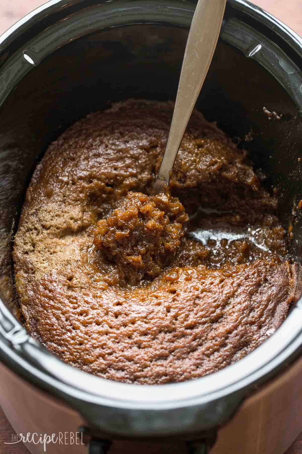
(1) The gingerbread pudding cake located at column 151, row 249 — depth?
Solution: About 0.522 m.
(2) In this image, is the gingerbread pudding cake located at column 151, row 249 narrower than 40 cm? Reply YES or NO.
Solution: YES.
